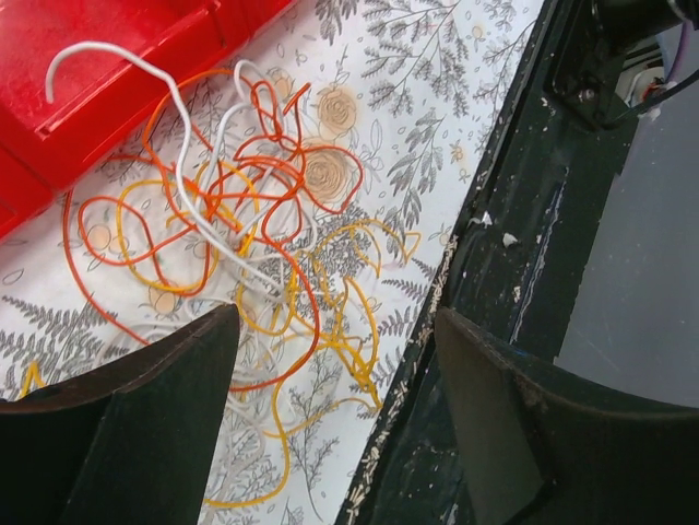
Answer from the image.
Q1. In comparison to the red tray located at <55, 141>, how is the floral cloth located at <409, 77> placed relative to the camera: closer or farther?
A1. farther

Q2. In this image, would the red tray located at <55, 141> be right or left of the floral cloth located at <409, 77>?
A2. left

